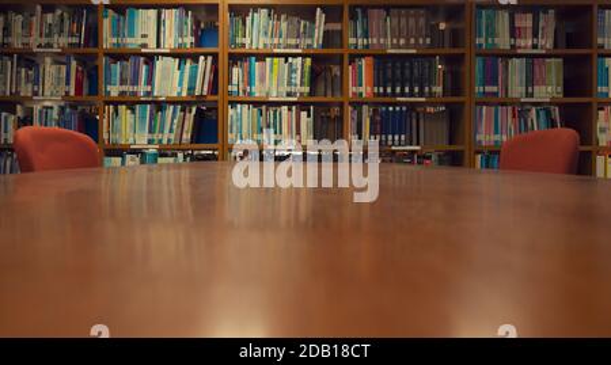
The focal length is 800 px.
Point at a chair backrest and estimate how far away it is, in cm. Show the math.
Position in the image: (53, 149)
Edge pixels: (14, 145), (98, 152)
Apparent size = √((98 − 14)² + (152 − 145)²) = 84 px
Actual size ≈ 45.9 cm
Distance from the camera = focal length × actual size / apparent size = 800 × 45.9 / 84 = 437.1 cm
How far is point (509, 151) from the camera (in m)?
4.427
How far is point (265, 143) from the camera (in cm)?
596.3
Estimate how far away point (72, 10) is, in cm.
606.3
